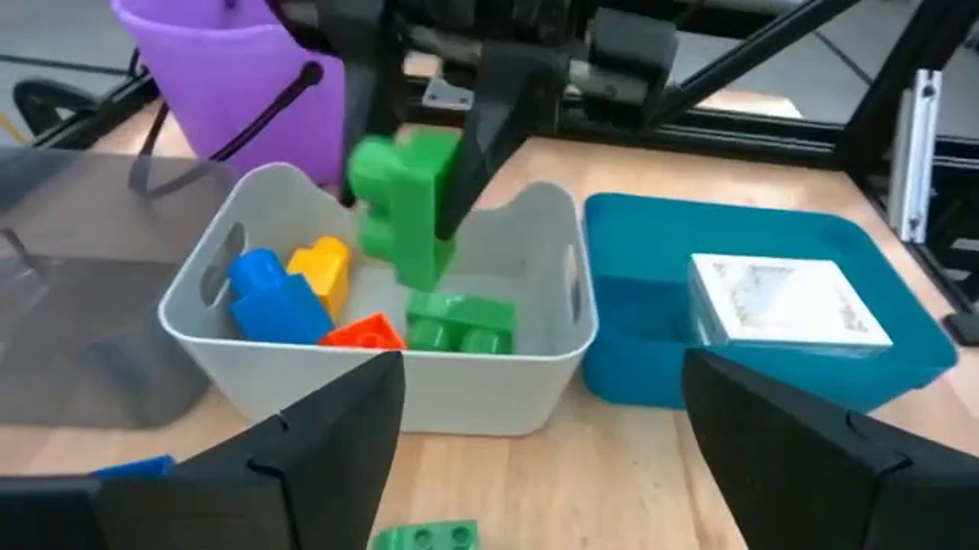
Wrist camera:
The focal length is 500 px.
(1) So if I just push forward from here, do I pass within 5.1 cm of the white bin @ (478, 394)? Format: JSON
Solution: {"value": false}
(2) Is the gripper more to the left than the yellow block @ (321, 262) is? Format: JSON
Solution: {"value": false}
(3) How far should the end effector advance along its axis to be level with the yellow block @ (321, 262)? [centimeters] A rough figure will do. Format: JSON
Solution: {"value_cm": 20}
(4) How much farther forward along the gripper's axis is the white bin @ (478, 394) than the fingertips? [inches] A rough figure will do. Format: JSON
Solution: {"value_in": 4}
